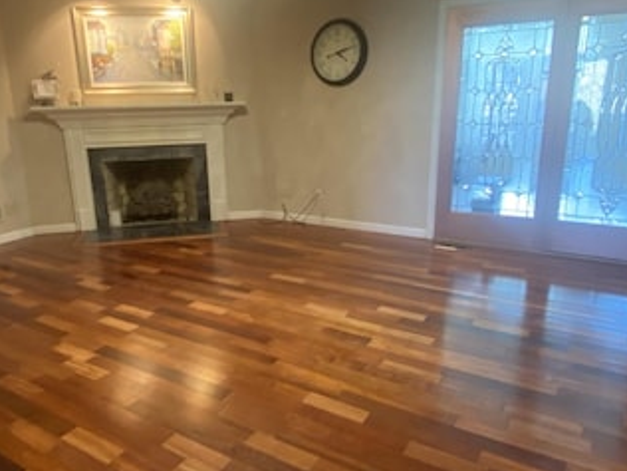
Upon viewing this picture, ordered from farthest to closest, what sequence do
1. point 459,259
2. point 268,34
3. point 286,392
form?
point 268,34
point 459,259
point 286,392

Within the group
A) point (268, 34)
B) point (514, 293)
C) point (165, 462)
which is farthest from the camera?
point (268, 34)

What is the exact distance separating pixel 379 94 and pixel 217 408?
3.49m

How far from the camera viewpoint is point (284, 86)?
535cm

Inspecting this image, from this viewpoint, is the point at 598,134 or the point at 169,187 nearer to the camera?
the point at 598,134

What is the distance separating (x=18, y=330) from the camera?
2.99 metres

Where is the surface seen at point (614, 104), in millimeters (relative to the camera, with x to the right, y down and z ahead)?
(2187, -971, 4097)

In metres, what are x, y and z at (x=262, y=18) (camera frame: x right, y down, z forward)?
(-0.55, -2.20, 5.29)

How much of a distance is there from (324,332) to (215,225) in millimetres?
2720

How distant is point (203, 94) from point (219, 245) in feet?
5.44

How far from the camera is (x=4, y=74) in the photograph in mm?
4775

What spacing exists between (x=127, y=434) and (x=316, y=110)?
385 centimetres

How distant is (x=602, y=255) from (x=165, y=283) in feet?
11.2

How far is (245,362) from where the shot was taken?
8.84 ft

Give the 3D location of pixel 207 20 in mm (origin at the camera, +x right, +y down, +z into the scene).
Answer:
(-1093, -2147, 5148)

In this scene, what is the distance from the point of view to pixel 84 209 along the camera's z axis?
17.0 feet

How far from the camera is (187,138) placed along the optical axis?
17.3 ft

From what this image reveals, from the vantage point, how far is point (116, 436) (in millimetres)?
2092

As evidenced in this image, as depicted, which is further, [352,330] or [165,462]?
[352,330]

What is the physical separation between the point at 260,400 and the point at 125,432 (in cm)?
60

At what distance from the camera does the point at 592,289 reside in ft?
12.3

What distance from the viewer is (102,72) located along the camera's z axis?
4957 mm

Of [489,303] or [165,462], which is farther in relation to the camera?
[489,303]
